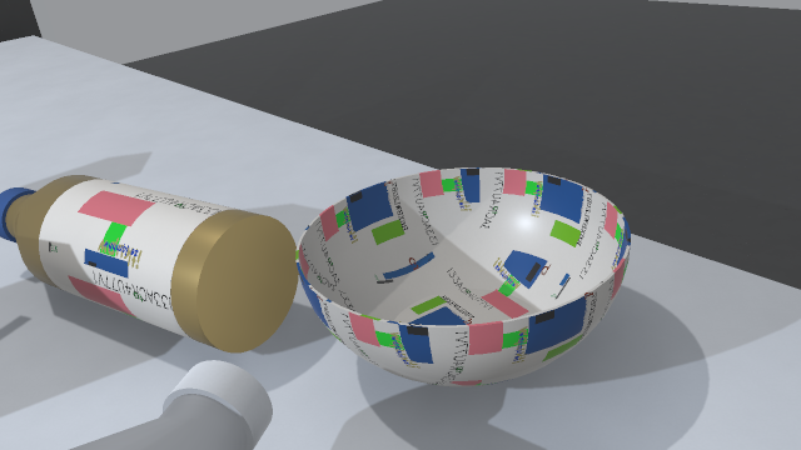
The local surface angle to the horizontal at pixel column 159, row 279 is 66 degrees.
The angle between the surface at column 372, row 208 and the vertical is 11 degrees.
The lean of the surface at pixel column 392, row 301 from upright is 52 degrees.
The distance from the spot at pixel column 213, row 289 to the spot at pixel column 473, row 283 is 0.12 m.
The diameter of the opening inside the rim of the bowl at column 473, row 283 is 0.12 m.
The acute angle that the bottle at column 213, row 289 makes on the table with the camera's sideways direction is 33 degrees.
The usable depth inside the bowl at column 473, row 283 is 0.05 m.
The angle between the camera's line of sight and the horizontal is 27 degrees.
